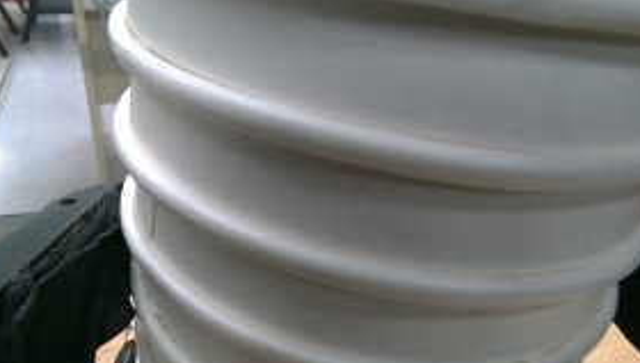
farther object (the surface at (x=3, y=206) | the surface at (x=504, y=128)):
the surface at (x=3, y=206)
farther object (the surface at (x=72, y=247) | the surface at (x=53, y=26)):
the surface at (x=53, y=26)
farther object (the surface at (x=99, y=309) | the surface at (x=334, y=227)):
the surface at (x=99, y=309)
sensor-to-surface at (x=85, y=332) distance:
7 cm
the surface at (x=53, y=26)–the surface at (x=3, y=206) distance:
231 cm
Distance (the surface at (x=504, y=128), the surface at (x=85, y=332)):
7 cm
